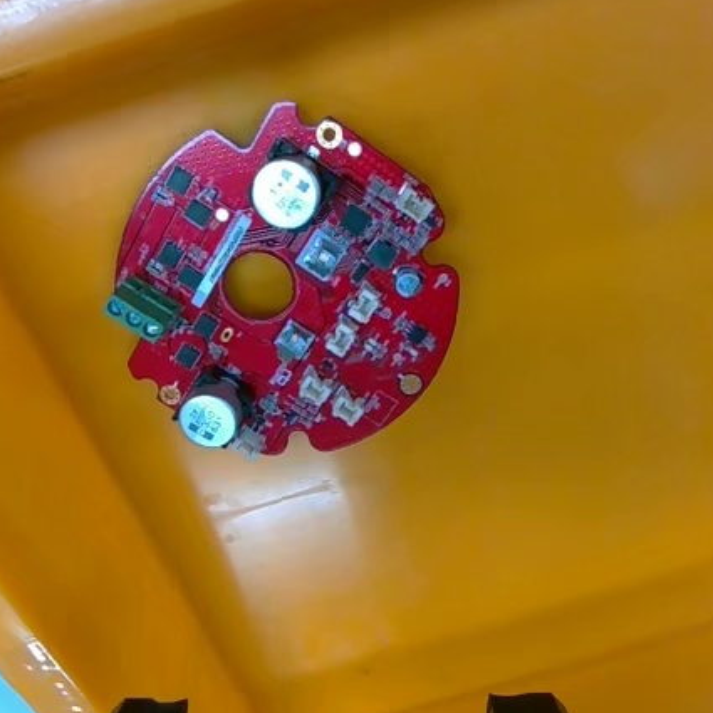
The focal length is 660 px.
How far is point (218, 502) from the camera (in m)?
0.222
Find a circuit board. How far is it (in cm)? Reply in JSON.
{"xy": [363, 321], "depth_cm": 17.3}
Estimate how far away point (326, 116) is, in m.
0.165
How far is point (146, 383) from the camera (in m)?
0.197
